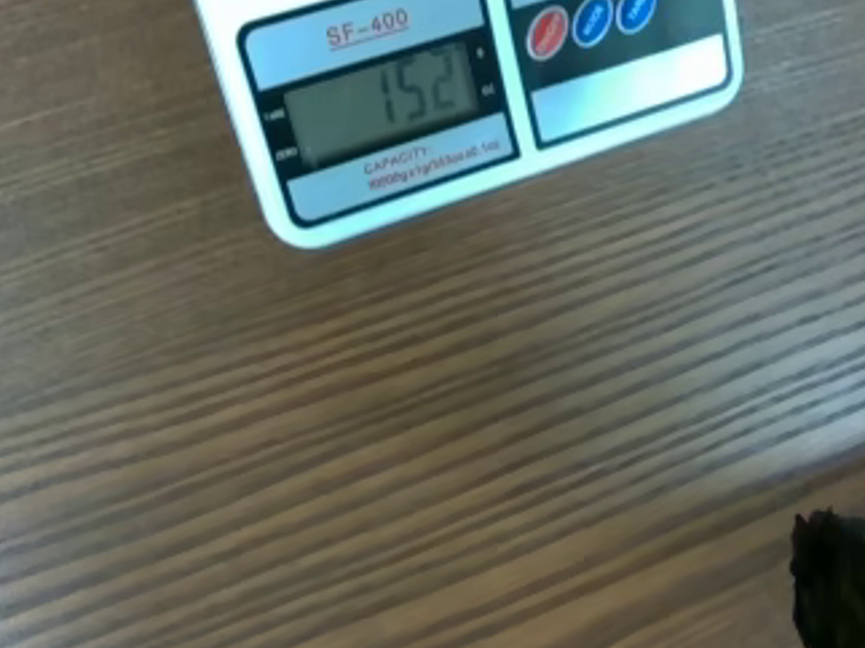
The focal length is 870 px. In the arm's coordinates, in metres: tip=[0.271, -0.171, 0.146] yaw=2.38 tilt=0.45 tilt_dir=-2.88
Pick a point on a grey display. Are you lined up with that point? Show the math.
Grey display: at (378, 95)
Going straight down, the gripper lands at: (273, 321)
Gap right in the picture ≈ 0.026 m
Gap up in the picture ≈ 0.063 m
Picture right, in the arm's axes = (cos(yaw), sin(yaw)) = (cos(2.38), sin(2.38)) = (-0.724, 0.690)
Picture up, in the arm's axes = (-sin(yaw), cos(yaw)) = (-0.690, -0.724)
Move = gap right · picture right + gap up · picture up = 0.026 · (-0.724, 0.690) + 0.063 · (-0.690, -0.724) = (-0.062, -0.028) m
New position = tip + move = (0.271, -0.171) + (-0.062, -0.028) = (0.209, -0.199) m
Distance to move = √((-0.062)² + (-0.028)²) = 0.068 m
Lined up (within 0.02 m)? 0.068 ≥ 0.02, so no
